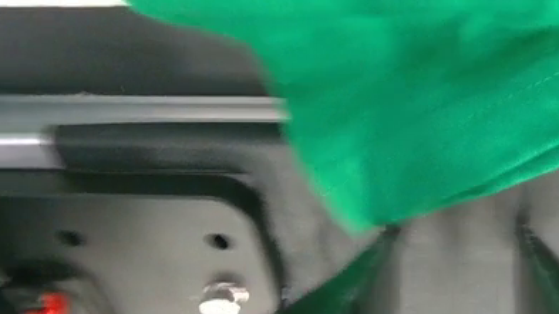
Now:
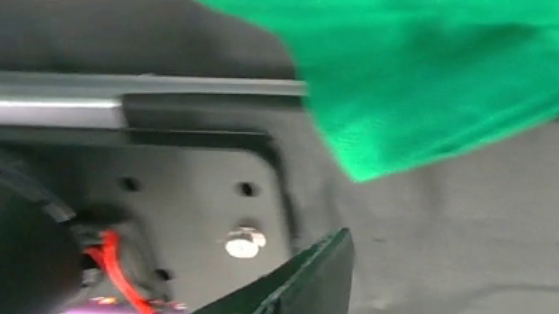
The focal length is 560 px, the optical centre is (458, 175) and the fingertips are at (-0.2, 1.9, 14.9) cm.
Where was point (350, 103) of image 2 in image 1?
[342, 131]
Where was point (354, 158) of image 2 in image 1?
[351, 202]
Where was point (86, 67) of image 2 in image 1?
[6, 87]
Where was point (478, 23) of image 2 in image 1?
[502, 28]
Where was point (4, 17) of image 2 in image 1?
out of view
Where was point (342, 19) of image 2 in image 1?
[325, 26]
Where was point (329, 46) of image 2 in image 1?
[311, 59]
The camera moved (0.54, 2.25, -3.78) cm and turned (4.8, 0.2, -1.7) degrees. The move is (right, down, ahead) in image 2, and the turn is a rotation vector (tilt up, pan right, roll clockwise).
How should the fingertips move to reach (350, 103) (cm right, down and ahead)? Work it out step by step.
Same point in image 1: (342, 131)
Lens distortion: small
Corrected for the turn = (342, 131) rotated by (-4.8, -0.2, 1.7) degrees = (341, 175)
Disparity in y = 175 - 103 = 72 px
Pixels from centre = 175 - 175 = 0 px
Depth = (focal length * move down - pixels from centre * move ahead) / disparity = (560 * 2.25 - 0 * (-3.78)) / 72 = (1260 - 0) / 72 = 1260 / 72 = 17.5 cm
Right of the camera = (x - centre x) * depth / focal length = (350 - 458) * 17.5 / 560 = -3.4 cm
Down from the camera = (y - centre y) * depth / focal length = (103 - 175) * 17.5 / 560 = -2.2 cm
Offset = (right, down, depth) - fingertips = (-3.4, -2.2, 17.5) - (-0.2, 1.9, 14.9) = (-3.2, -4.1, 2.6) cm
If I closed now, would that point be between the fingertips? no
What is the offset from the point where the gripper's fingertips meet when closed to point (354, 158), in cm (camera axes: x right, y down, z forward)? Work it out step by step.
Same point in image 1: (351, 202)
Lens distortion: small
Corrected for the turn = (351, 202) rotated by (-4.8, -0.2, 1.7) degrees = (347, 246)
Disparity in y = 246 - 158 = 88 px
Pixels from centre = 246 - 175 = 71 px
Depth = (focal length * move down - pixels from centre * move ahead) / disparity = (560 * 2.25 - 71 * (-3.78)) / 88 = (1260 - (-268.38)) / 88 = 1528.38 / 88 = 17.4 cm
Right of the camera = (x - centre x) * depth / focal length = (354 - 458) * 17.4 / 560 = -3.2 cm
Down from the camera = (y - centre y) * depth / focal length = (158 - 175) * 17.4 / 560 = -0.5 cm
Offset = (right, down, depth) - fingertips = (-3.2, -0.5, 17.4) - (-0.2, 1.9, 14.9) = (-3.0, -2.4, 2.5) cm
If I closed now, would that point be between the fingertips? no
